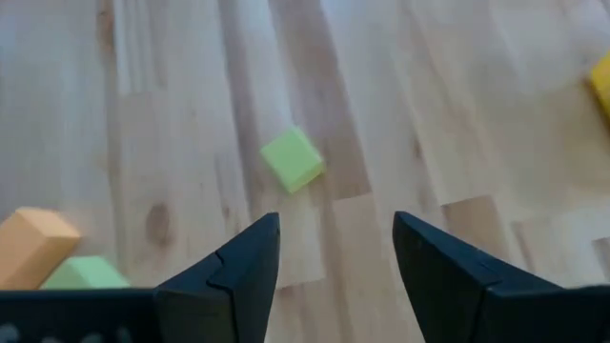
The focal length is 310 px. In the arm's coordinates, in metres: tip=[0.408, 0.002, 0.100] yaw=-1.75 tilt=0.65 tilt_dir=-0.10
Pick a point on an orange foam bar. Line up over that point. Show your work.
Orange foam bar: pixel (39, 237)
Going straight down, the gripper lands at: (335, 244)
Error right in the image ~ -0.184 m
Error up in the image ~ 0.001 m
Image right, in the arm's axes = (cos(yaw), sin(yaw)) = (cos(-1.75), sin(-1.75)) = (-0.178, -0.984)
Image up, in the arm's axes = (-sin(yaw), cos(yaw)) = (0.984, -0.178)
Move = error right * image right + error up * image up = -0.184 * (-0.178, -0.984) + 0.001 * (0.984, -0.178) = (0.034, 0.181) m
New position = tip + move = (0.408, 0.002) + (0.034, 0.181) = (0.442, 0.183) m
Distance to move = sqrt(0.034**2 + 0.181**2) = 0.184 m
Lined up already (within 0.02 m)? 0.184 >= 0.02, so no
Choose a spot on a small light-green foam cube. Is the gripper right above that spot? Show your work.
Small light-green foam cube: pixel (291, 155)
Going straight down, the gripper lands at: (335, 244)
Error right in the image ~ -0.028 m
Error up in the image ~ 0.053 m
Image right, in the arm's axes = (cos(yaw), sin(yaw)) = (cos(-1.75), sin(-1.75)) = (-0.178, -0.984)
Image up, in the arm's axes = (-sin(yaw), cos(yaw)) = (0.984, -0.178)
Move = error right * image right + error up * image up = -0.028 * (-0.178, -0.984) + 0.053 * (0.984, -0.178) = (0.057, 0.018) m
New position = tip + move = (0.408, 0.002) + (0.057, 0.018) = (0.465, 0.020) m
Distance to move = sqrt(0.057**2 + 0.018**2) = 0.060 m
Lined up (within 0.02 m)? 0.060 >= 0.02, so no
